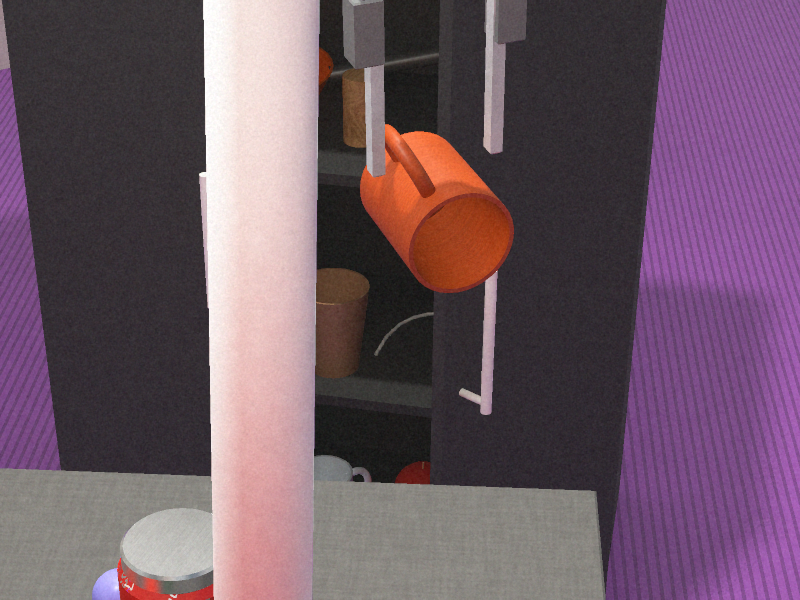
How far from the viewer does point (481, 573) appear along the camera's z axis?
3.952ft

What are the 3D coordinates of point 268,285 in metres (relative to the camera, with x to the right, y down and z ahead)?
(-0.049, -0.005, 0.586)

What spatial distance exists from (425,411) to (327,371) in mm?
138

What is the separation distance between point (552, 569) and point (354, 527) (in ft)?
0.53

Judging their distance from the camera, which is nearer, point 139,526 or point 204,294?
point 139,526

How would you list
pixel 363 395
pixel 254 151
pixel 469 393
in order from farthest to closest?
pixel 363 395 > pixel 469 393 > pixel 254 151

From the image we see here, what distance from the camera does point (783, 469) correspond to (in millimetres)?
2348

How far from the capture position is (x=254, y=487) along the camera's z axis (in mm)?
619

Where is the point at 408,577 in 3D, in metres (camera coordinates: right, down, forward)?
(0.006, 0.210, 1.200)

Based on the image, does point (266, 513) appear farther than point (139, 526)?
No

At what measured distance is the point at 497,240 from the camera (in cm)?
99.9

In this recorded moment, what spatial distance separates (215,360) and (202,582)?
0.45 m

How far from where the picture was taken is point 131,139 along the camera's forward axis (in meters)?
1.71

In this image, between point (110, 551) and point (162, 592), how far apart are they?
0.719 ft

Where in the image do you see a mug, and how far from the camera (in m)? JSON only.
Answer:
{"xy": [452, 231], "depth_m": 1.038}

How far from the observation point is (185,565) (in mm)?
1021

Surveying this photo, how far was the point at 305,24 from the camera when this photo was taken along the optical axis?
0.56m

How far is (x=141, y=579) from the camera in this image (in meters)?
1.02
